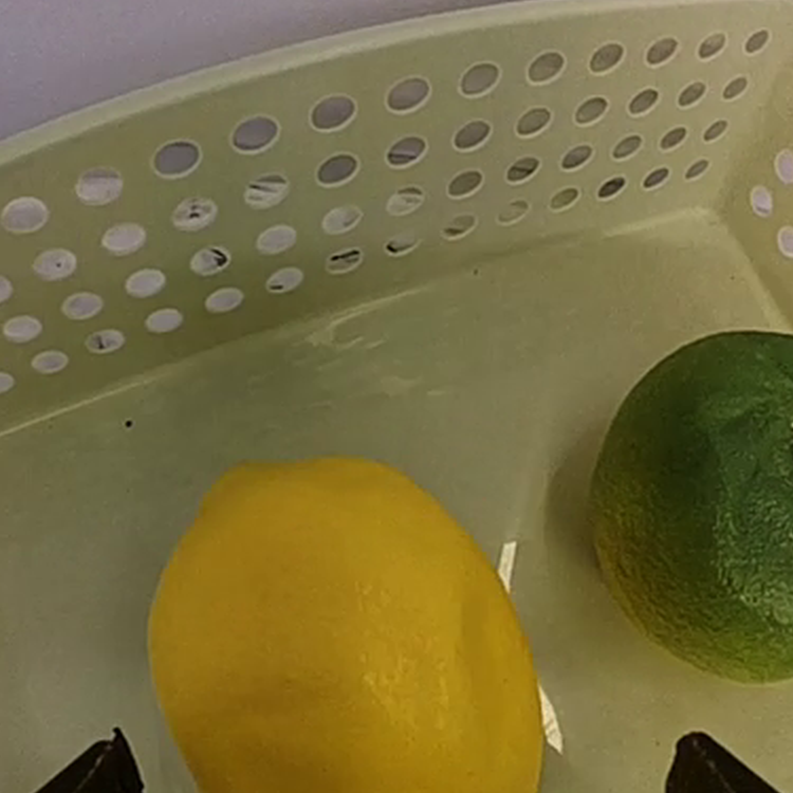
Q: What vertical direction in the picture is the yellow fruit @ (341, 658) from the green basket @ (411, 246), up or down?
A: down
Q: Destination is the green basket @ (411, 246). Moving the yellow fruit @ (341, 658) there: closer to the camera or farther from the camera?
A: farther
